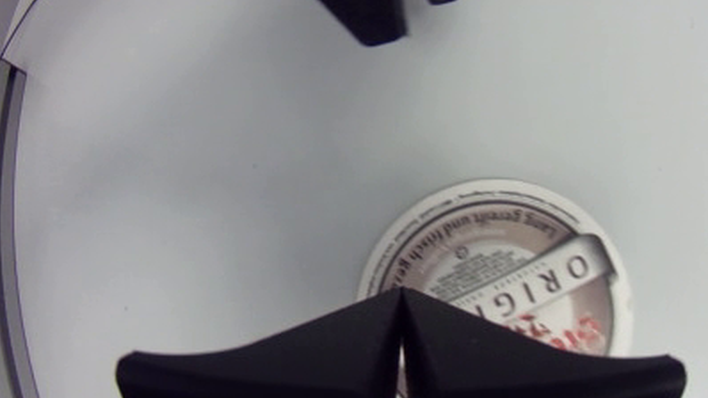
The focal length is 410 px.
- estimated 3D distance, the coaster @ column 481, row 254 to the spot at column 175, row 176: 15 cm
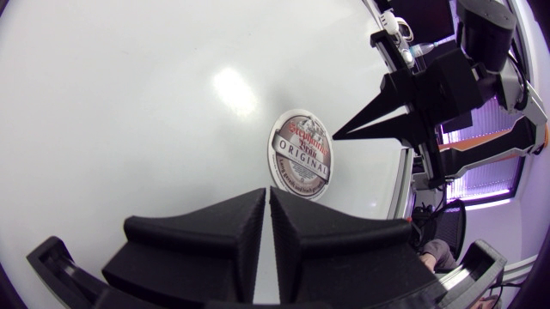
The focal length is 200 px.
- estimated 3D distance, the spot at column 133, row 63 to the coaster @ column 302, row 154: 18 cm
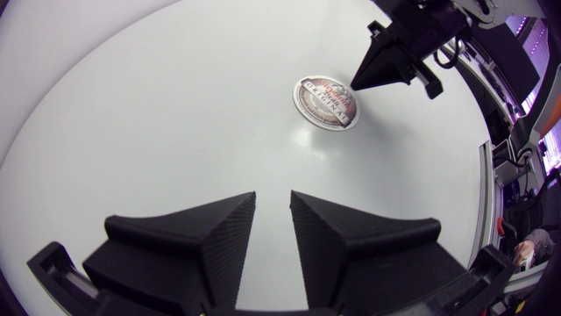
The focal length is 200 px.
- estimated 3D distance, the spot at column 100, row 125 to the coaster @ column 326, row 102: 32 cm
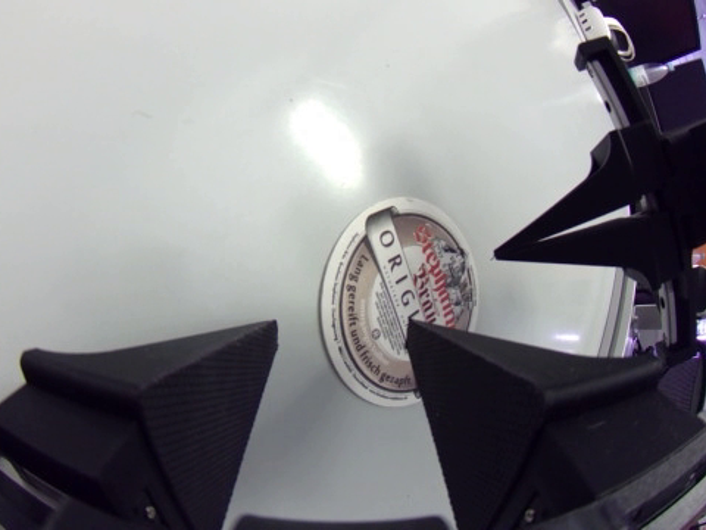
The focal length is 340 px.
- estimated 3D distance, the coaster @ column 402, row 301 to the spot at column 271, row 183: 8 cm
